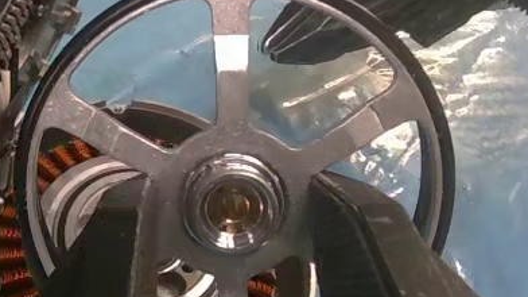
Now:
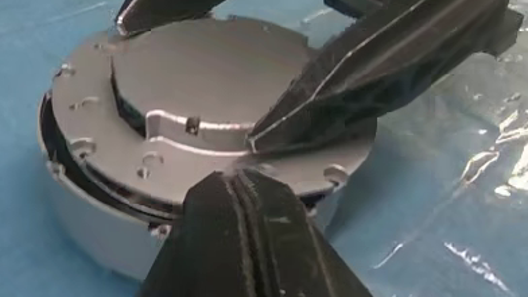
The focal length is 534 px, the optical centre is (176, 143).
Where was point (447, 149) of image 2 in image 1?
hidden
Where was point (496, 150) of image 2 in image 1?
hidden
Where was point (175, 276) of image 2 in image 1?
on the gripper
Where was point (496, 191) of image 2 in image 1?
hidden
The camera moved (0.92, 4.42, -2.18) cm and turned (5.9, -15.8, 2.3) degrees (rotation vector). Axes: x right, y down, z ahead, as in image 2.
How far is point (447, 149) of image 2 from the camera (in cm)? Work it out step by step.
In image 1: hidden, so can't triangulate
Depth ≈ 21.2 cm
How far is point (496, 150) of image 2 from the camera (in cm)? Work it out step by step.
In image 1: hidden, so can't triangulate
Depth ≈ 21.4 cm
